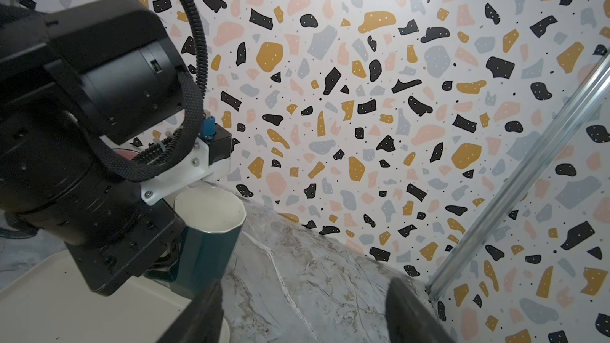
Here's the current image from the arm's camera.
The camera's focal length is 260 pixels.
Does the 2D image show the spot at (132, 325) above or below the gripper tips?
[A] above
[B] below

B

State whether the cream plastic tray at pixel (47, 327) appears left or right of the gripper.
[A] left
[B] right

A

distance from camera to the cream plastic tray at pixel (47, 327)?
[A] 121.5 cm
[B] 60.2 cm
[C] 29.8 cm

C

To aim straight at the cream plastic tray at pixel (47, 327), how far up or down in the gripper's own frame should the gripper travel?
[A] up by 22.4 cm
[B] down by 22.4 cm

B

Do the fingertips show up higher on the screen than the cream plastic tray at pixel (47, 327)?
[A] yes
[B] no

A

